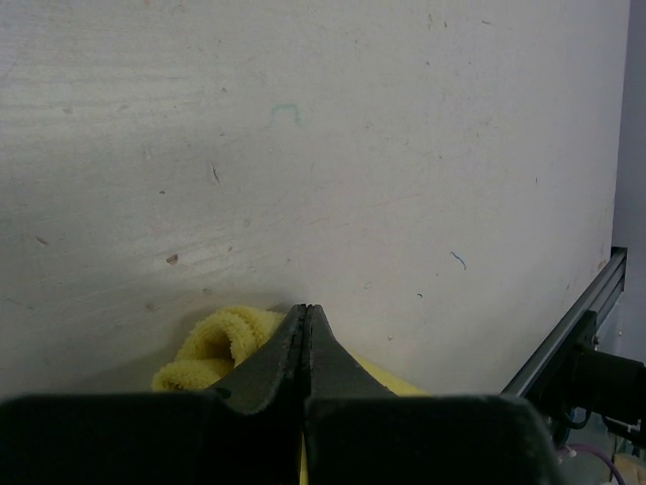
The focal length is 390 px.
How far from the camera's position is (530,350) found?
363 millimetres

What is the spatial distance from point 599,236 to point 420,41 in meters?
0.441

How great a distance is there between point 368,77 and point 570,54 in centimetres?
28.6

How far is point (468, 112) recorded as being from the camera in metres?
0.232

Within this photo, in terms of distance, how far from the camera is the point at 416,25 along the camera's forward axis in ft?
0.617

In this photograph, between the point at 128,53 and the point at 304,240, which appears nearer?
the point at 128,53

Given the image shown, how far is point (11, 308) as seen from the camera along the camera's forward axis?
0.303ft

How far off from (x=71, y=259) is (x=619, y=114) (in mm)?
625

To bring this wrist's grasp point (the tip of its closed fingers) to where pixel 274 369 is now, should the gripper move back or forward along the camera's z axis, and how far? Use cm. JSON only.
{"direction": "back", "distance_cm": 6.1}

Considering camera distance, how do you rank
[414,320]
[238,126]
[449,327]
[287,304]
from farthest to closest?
[449,327]
[414,320]
[287,304]
[238,126]

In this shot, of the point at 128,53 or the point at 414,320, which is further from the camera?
the point at 414,320

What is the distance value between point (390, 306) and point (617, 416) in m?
0.339

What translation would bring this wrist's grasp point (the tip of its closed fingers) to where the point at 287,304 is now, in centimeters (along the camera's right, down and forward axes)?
(-0.8, -0.2, 0.3)

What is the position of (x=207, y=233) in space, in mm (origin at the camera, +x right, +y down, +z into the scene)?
(-39, -4, 125)

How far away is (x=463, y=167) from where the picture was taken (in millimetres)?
235

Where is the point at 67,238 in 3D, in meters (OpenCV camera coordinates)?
(-0.066, -0.002, 0.099)

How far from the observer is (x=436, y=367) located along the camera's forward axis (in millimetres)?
240

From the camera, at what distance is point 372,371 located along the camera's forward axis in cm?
19.0

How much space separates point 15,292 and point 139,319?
3.1 cm

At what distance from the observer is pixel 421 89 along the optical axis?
0.197 m

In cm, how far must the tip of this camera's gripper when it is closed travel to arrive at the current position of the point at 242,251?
3.4

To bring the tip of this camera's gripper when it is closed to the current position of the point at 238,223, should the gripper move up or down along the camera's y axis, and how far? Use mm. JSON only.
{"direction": "up", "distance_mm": 32}

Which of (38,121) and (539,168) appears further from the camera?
(539,168)

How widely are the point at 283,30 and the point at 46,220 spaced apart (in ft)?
0.315

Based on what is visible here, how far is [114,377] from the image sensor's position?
110 mm

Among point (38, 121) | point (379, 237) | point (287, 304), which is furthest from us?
point (379, 237)

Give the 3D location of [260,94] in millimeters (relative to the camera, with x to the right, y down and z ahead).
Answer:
(-23, -51, 133)
